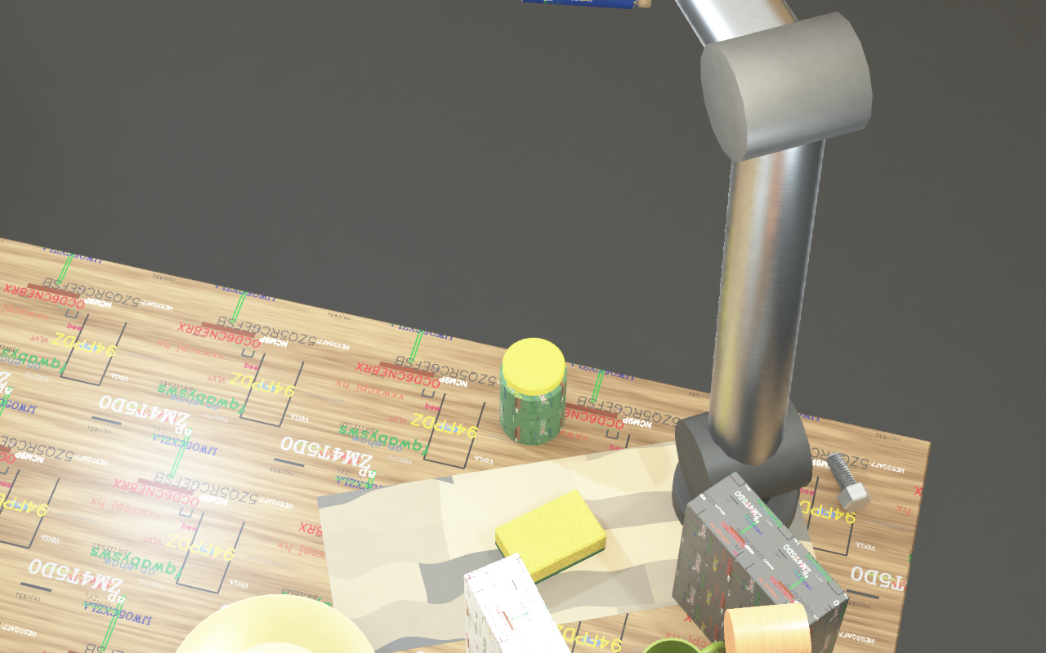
distance between the sponge at (x=552, y=536) and the bolt at (x=847, y=485) ... 0.34 metres.
depth at the sponge at (x=552, y=536) ... 2.32 metres.
the box at (x=749, y=565) to the point at (x=251, y=610) dist ... 0.55 metres.
the jar at (x=533, y=392) depth from viewpoint ... 2.33 metres.
foreground pick, the point at (x=756, y=329) vs the point at (x=492, y=122) ... The point at (x=756, y=329).
the box at (x=749, y=565) camera depth ... 2.10 metres.
